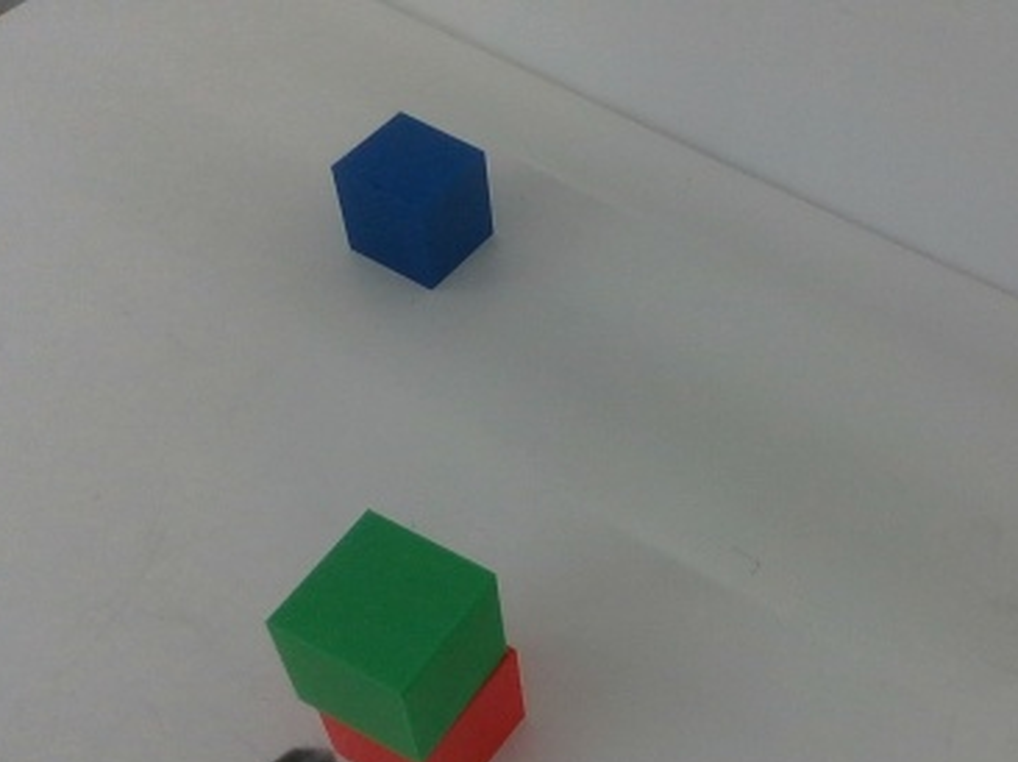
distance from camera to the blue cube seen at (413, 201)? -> 22.4 inches
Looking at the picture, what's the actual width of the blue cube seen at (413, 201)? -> 3.1 inches
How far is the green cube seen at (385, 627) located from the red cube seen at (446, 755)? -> 2.5 inches
